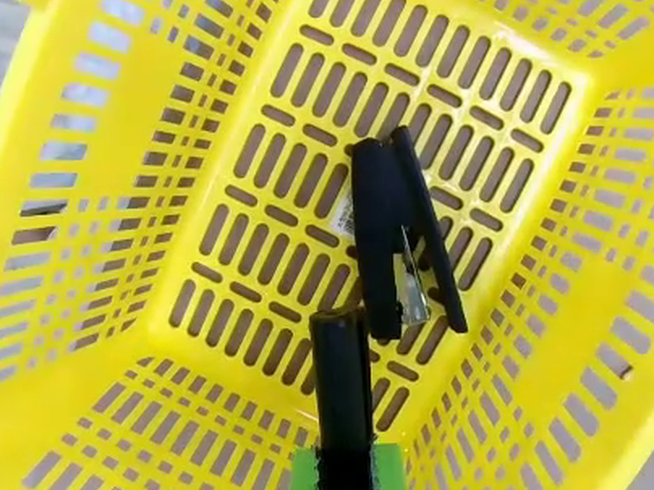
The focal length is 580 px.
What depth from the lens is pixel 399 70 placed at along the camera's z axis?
13.50 inches

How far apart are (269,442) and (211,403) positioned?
1.71 inches

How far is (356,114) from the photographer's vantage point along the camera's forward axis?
0.344 m

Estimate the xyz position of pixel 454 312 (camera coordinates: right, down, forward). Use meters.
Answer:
(0.074, 0.039, 0.333)

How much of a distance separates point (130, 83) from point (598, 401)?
0.230m

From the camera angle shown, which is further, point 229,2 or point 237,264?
point 237,264

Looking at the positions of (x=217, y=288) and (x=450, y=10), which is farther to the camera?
(x=217, y=288)

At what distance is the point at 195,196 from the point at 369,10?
157 millimetres

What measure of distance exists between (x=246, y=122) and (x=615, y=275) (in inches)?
8.97

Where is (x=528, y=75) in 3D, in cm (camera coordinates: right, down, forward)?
(12.2, -10.6, 33.5)

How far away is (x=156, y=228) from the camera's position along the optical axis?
0.328 metres

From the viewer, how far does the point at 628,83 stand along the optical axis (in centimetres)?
28.8

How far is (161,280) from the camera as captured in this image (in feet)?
1.196

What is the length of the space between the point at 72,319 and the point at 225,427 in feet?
0.361

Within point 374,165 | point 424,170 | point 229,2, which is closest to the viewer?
point 229,2

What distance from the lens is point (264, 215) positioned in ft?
1.178

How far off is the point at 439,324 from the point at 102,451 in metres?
0.214

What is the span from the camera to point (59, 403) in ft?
0.897

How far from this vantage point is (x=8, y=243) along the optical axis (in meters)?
0.207

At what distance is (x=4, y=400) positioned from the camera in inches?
9.51

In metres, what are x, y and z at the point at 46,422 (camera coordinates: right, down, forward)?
(-0.141, 0.085, 0.258)

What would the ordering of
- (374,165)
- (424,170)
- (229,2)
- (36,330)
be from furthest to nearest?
(424,170) → (374,165) → (229,2) → (36,330)

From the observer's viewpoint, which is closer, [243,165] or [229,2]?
[229,2]
